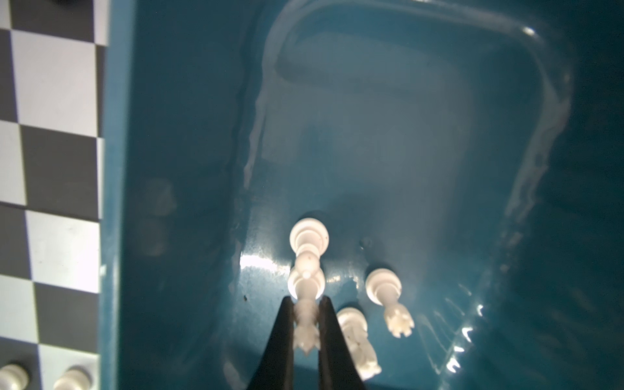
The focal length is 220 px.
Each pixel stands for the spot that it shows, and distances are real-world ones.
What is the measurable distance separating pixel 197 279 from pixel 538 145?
16.2 centimetres

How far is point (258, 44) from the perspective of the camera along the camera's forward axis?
0.310 feet

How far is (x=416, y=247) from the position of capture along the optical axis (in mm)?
114

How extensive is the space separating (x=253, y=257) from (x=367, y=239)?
2.45 inches

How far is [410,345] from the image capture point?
12.5cm

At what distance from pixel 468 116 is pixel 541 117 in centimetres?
3.1

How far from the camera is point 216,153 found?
85 millimetres

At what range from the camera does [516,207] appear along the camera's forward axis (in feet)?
0.35

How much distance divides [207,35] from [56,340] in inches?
6.54

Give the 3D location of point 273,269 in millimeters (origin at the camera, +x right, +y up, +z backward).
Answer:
(-17, -44, -120)

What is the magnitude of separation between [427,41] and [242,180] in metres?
0.10

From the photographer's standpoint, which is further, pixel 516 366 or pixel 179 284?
pixel 516 366

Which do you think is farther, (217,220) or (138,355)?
(217,220)

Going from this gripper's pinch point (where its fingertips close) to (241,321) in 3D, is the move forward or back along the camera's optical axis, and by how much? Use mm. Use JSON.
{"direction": "forward", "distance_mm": 33}

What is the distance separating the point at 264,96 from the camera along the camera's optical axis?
10.2cm

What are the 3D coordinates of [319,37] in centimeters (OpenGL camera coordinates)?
(0.7, 6.1, -9.7)

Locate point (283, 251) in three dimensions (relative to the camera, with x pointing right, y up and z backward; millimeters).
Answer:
(-11, -34, -118)

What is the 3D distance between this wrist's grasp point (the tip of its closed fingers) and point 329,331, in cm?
2.5

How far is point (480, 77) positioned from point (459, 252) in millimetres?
79

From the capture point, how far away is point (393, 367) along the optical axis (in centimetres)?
12.8

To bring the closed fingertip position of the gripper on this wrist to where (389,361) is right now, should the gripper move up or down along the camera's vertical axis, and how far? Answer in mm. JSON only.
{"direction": "down", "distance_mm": 47}

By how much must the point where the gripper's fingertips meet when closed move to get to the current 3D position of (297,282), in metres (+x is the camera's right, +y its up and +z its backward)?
(-0.002, 0.007, -0.008)

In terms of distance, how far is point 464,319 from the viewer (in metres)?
0.12

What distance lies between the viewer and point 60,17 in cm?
8.8
